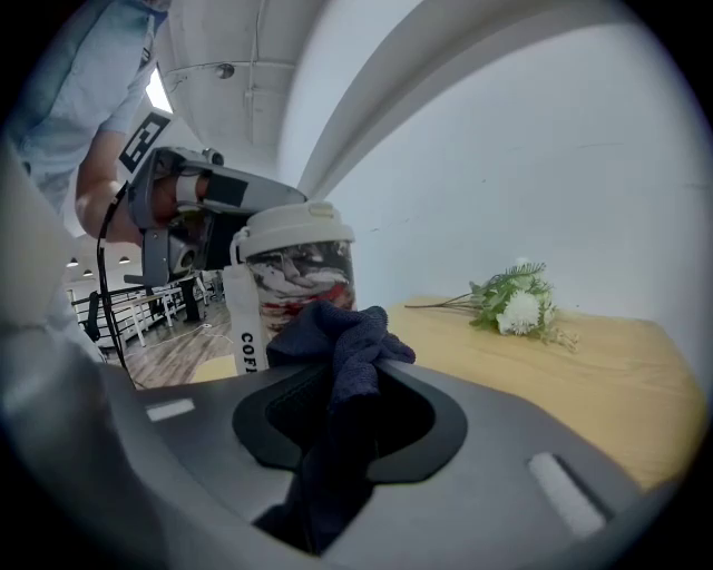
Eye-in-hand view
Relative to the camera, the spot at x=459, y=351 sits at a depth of 211mm.
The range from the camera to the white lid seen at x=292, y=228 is 92mm.
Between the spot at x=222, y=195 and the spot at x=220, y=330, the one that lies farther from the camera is the spot at x=220, y=330.
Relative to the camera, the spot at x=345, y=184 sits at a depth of 840mm.
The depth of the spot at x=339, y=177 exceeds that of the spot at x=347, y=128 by 284mm.
